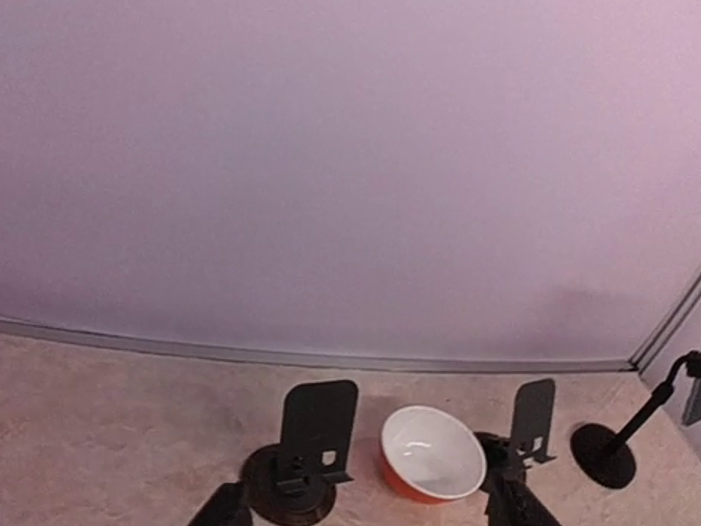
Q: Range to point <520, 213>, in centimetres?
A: 62.2 centimetres
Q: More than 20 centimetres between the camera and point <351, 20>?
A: Yes
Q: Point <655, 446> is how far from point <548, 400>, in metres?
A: 0.354 metres
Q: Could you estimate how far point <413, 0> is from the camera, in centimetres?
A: 43.4 centimetres
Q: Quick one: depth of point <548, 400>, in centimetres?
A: 54.5 centimetres
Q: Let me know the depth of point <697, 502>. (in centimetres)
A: 63.3 centimetres
